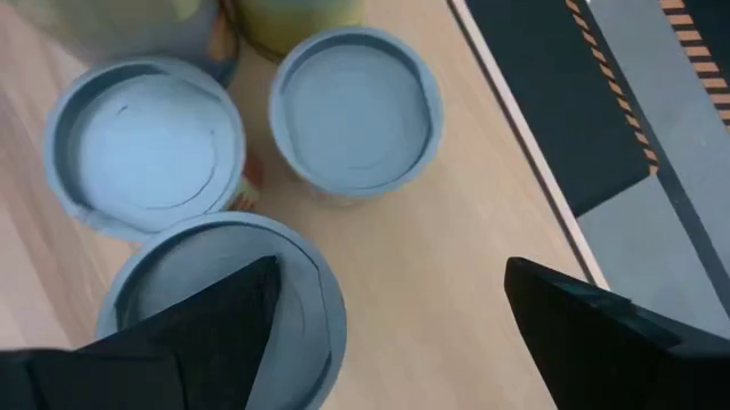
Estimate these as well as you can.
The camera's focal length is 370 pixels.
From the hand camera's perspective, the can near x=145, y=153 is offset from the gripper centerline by 0.028 metres up.
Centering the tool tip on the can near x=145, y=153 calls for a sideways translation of 0.086 metres to the left.
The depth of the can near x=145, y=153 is 0.129 metres.
